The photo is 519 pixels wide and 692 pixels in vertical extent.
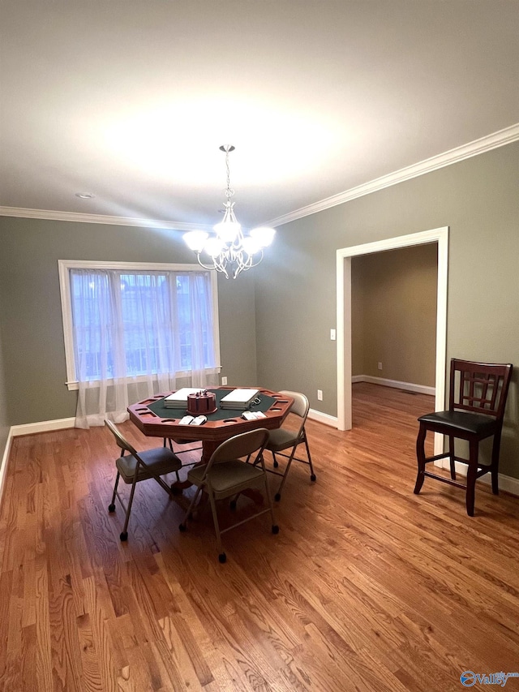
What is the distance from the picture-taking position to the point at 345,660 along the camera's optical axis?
1612mm

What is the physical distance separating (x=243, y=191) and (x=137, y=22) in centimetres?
236

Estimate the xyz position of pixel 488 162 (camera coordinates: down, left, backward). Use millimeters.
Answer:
(-1340, -1675, -2824)

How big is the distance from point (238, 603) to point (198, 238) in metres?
2.36

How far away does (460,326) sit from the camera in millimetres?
3119

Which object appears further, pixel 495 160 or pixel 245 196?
pixel 245 196

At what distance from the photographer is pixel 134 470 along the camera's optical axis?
2.57 m

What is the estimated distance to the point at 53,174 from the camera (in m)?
3.20

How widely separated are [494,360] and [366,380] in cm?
430

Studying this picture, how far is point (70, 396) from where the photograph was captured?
4.76m

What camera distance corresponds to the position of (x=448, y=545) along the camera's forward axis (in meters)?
2.34

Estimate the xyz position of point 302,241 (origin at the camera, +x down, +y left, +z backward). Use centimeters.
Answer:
(-128, -53, -474)

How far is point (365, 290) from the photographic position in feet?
22.8

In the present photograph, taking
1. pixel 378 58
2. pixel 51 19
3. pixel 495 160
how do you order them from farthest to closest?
pixel 495 160 > pixel 378 58 > pixel 51 19

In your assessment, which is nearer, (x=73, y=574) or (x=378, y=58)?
(x=378, y=58)

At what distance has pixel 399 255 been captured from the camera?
6.36m

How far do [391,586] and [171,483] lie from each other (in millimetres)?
1903

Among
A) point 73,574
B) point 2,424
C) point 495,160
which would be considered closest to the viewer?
point 73,574

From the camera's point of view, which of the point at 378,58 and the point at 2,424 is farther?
the point at 2,424

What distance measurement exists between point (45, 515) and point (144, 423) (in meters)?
1.14

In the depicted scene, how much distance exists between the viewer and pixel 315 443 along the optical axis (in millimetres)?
4074

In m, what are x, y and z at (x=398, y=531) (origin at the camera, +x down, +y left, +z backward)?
(1.20, -0.90, -2.50)

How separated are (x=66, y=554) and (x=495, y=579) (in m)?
2.45
